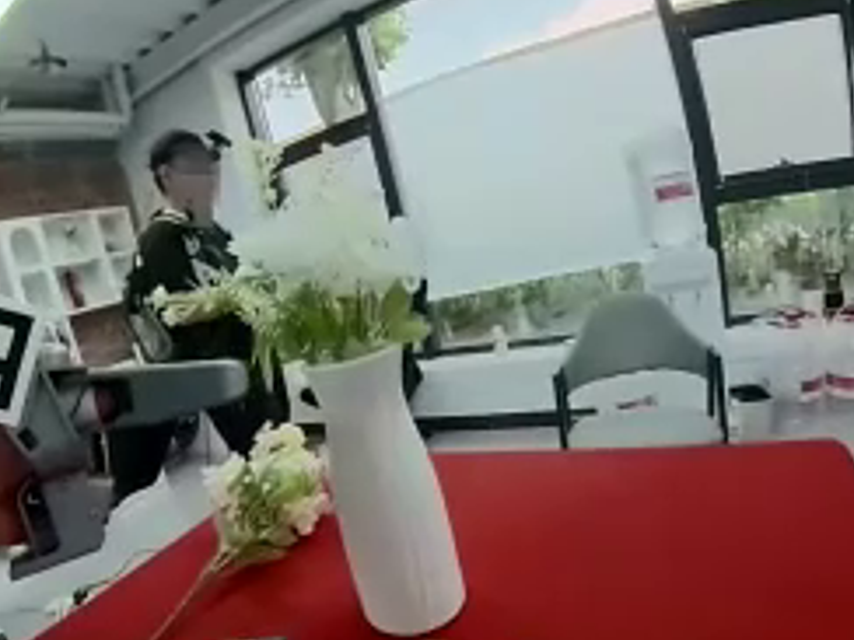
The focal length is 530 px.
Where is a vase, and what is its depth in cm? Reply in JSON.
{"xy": [390, 508], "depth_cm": 39.4}
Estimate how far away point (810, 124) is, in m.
1.935
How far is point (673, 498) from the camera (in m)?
0.502
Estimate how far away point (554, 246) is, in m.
2.783
